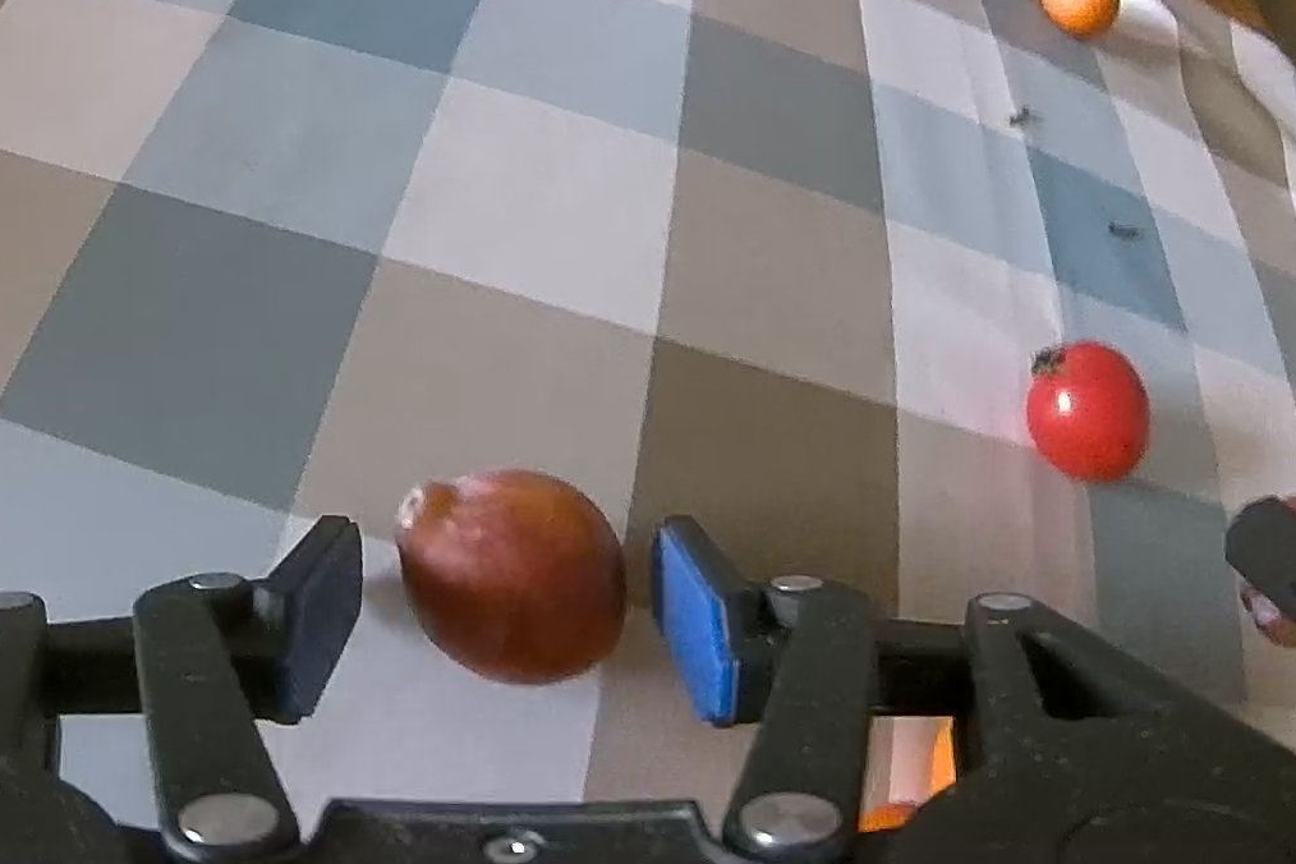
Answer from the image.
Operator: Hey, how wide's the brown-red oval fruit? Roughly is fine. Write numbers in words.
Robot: four centimetres
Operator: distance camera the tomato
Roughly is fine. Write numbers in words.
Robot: twenty centimetres
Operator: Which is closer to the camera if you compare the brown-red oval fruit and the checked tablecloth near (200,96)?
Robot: the brown-red oval fruit
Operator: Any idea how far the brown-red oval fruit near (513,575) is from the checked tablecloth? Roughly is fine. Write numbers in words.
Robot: fifteen centimetres
